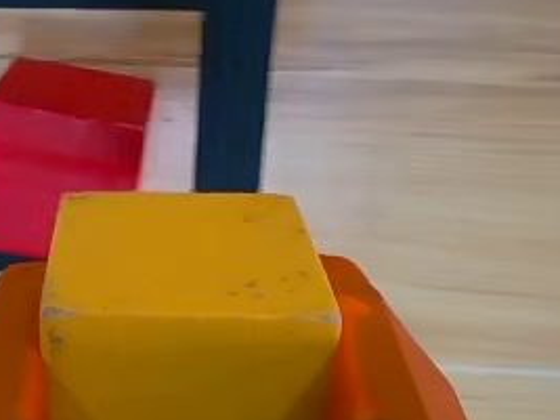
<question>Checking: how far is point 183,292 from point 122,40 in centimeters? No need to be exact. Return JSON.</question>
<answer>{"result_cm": 13}</answer>
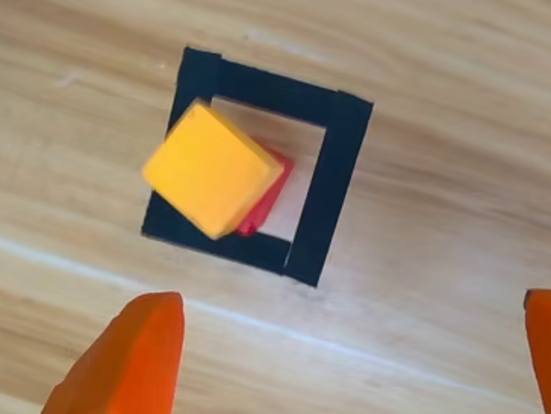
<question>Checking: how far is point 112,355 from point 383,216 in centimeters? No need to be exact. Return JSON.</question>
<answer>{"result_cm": 22}</answer>
